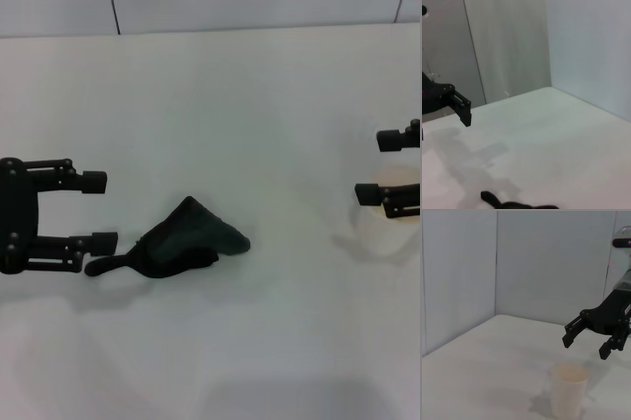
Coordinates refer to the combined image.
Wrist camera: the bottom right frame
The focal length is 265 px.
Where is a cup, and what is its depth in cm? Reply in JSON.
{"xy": [568, 389], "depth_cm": 43.7}
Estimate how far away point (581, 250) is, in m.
0.864
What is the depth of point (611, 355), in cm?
76.4
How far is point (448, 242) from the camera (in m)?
0.633
